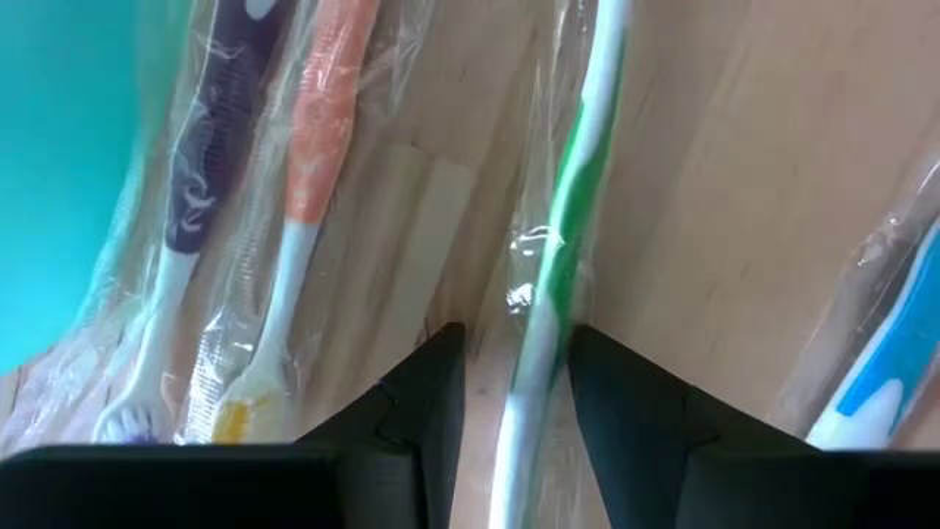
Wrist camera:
Query: Suppose the purple toothbrush at (200,177) leans over sideways onto the green-and-white toothbrush at (575,191). Which side of the purple toothbrush at (200,177) should be propped, right or left, camera's view?
Result: right
Query: Reading the image from left to right, which do you come to first, the green-and-white toothbrush at (575,191) or the purple toothbrush at (200,177)?
Result: the purple toothbrush
